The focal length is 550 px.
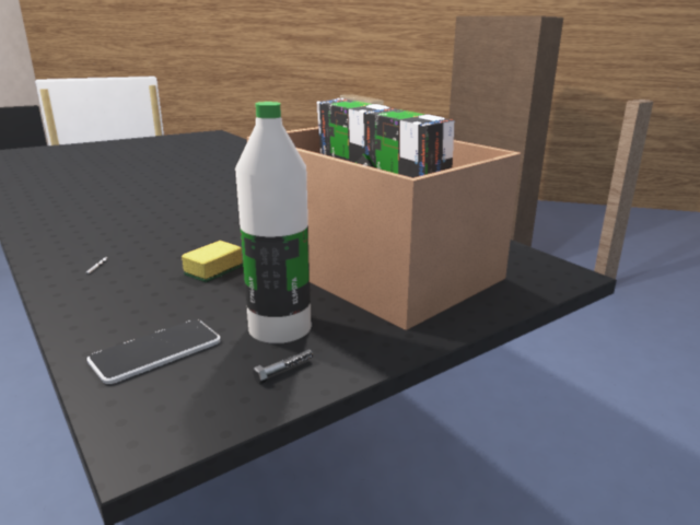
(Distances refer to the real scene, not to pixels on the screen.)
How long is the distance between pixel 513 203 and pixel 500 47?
161.7 centimetres

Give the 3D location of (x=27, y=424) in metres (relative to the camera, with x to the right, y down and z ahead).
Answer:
(-0.909, 0.459, 1.611)

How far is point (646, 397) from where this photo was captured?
169.7 centimetres

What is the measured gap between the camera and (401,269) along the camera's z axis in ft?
2.501

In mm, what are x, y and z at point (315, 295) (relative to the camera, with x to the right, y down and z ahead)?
(-55, 53, 890)

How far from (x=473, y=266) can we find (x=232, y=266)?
0.414 m

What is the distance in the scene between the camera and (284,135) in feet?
2.239

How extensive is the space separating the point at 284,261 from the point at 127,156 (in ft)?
4.209

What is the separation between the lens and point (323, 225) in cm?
86.8

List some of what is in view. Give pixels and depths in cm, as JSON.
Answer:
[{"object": "phone", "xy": [152, 351], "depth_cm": 72.6}, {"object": "bottle", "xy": [273, 231], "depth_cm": 69.5}, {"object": "sponge", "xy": [212, 261], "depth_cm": 93.5}, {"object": "bolt", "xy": [280, 366], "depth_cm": 68.4}]

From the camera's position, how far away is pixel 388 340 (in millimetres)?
763

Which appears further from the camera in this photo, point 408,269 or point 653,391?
point 653,391

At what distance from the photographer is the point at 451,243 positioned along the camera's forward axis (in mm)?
804

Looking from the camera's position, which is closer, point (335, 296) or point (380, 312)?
point (380, 312)

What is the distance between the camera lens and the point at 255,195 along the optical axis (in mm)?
679

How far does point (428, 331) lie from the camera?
0.784 metres

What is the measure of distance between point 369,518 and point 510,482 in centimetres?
37.6

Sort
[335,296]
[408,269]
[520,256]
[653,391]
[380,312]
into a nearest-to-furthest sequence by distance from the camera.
[408,269]
[380,312]
[335,296]
[520,256]
[653,391]
